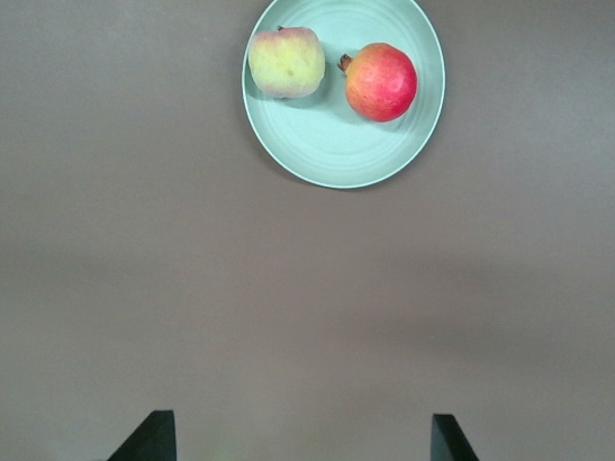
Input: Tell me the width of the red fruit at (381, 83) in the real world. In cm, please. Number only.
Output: 7.3
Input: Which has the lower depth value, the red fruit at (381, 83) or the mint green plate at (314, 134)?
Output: red fruit
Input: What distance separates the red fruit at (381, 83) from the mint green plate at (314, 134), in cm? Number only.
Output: 11.0
